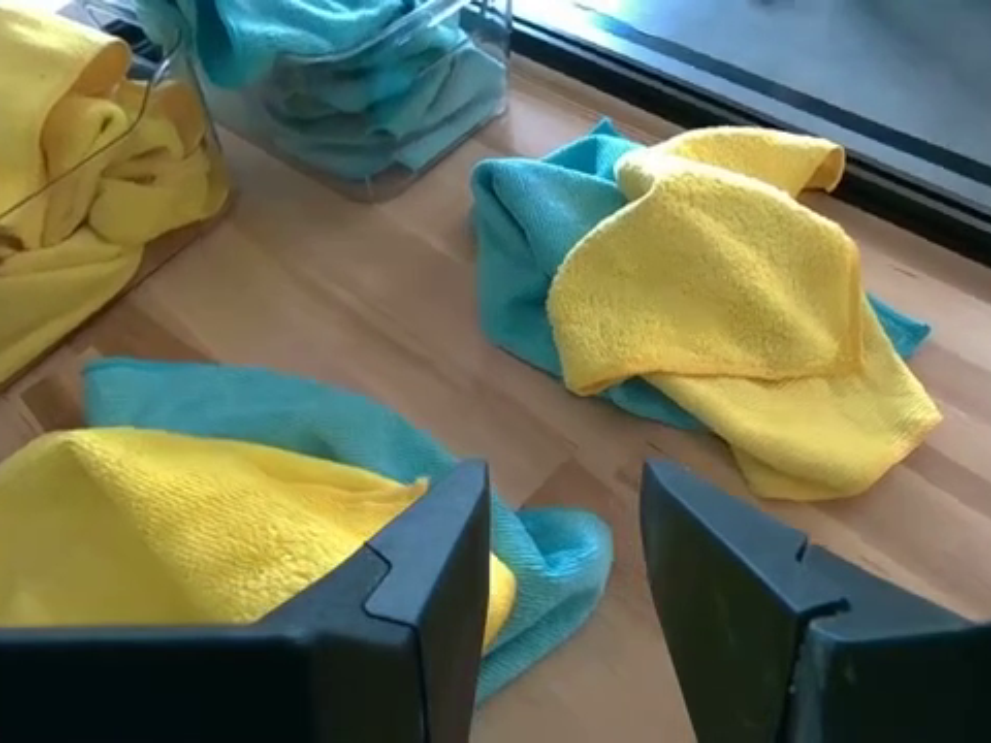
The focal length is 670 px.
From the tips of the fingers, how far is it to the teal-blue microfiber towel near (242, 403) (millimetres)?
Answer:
Around 246 millimetres to the teal-blue microfiber towel near (242, 403).
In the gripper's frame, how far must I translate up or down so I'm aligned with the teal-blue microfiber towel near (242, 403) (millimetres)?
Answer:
In the end effector's frame, the vertical correction needed to align with the teal-blue microfiber towel near (242, 403) is 69 millimetres down.
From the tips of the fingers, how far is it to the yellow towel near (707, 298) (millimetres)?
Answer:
Around 212 millimetres to the yellow towel near (707, 298).
